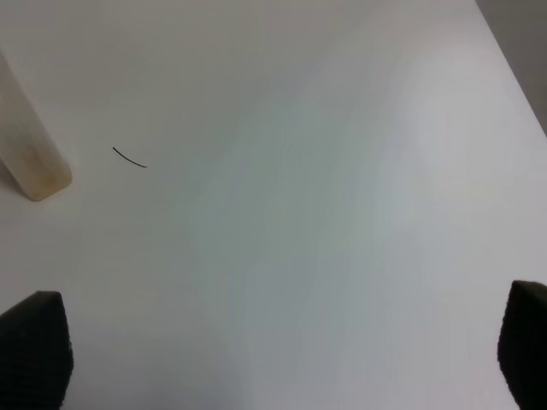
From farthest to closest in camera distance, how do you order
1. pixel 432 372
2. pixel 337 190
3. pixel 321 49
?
pixel 321 49 → pixel 337 190 → pixel 432 372

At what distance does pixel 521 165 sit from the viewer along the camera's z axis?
0.46m

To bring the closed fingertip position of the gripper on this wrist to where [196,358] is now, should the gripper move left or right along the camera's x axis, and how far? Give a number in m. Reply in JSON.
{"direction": "left", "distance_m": 0.056}

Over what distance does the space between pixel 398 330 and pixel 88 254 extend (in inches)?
9.33

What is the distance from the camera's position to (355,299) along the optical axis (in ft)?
1.24

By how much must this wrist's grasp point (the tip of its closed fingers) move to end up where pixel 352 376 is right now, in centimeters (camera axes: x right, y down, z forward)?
(4.9, 8.1, 22.5)

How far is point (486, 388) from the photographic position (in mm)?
344

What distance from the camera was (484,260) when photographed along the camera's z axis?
0.40 metres

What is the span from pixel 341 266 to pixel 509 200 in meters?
0.16

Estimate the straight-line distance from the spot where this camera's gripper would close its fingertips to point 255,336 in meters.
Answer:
0.25

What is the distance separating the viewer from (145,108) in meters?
0.49

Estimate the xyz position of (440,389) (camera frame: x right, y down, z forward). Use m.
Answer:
(0.111, 0.119, 0.342)

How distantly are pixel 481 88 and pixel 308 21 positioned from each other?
20.2 cm

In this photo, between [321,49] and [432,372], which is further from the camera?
[321,49]

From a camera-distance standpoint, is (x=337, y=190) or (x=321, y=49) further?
(x=321, y=49)

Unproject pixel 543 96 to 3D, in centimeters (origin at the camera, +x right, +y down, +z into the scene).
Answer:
(38.1, -15.8, 73.0)

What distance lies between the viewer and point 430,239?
1.350 ft

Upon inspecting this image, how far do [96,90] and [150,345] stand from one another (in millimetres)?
270

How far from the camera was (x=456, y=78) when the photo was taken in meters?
0.53

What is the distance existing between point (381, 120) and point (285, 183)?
0.12 meters

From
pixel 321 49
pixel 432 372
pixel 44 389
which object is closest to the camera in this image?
pixel 44 389

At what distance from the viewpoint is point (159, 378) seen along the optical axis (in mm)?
340

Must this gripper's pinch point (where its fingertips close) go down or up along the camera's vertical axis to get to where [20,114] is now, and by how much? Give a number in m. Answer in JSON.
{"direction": "up", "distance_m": 0.094}

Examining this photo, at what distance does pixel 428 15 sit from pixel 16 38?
0.46 metres

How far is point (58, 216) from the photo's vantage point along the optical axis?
0.42 meters

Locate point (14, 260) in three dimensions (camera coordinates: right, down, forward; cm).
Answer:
(-19.4, 3.9, 39.2)
